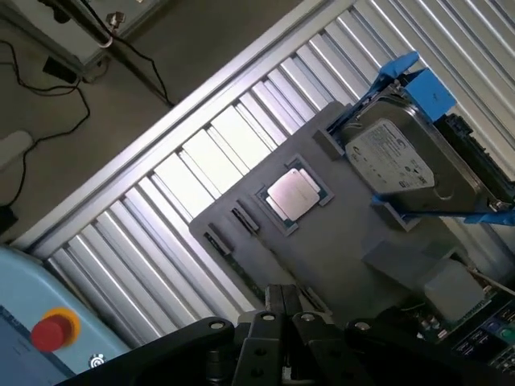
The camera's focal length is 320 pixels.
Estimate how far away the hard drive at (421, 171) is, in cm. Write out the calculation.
Physical span ≈ 10.4 cm
Edge pixels: (357, 112), (467, 213)
Span in pixels = √((467 − 357)² + (213 − 112)²) = 149 px
Depth = focal length × physical span / span in pixels = 320 × 10.4 / 149 = 22.3 cm
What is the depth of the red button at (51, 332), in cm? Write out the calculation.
Physical span ≈ 2.8 cm
Edge pixels: (44, 318), (59, 347)
Span in pixels = √((59 − 44)² + (347 − 318)²) = 33 px
Depth = focal length × physical span / span in pixels = 320 × 2.8 / 33 = 27.2 cm
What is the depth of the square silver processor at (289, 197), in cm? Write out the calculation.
Physical span ≈ 5.0 cm
Edge pixels: (274, 211), (312, 178)
Span in pixels = √((312 − 274)² + (211 − 178)²) = 50 px
Depth = focal length × physical span / span in pixels = 320 × 5.0 / 50 = 32.0 cm
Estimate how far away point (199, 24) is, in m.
1.179
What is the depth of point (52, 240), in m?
0.340
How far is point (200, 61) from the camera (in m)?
1.173
